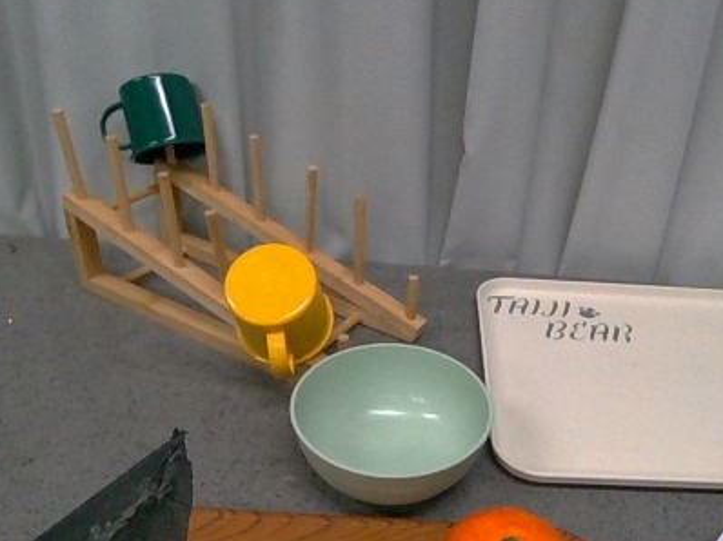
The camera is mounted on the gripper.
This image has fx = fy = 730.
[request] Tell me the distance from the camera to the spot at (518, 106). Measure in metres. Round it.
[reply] ~0.67 m
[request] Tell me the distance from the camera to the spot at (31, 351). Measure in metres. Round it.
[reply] ~0.63 m
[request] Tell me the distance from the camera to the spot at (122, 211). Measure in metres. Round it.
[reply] ~0.64 m
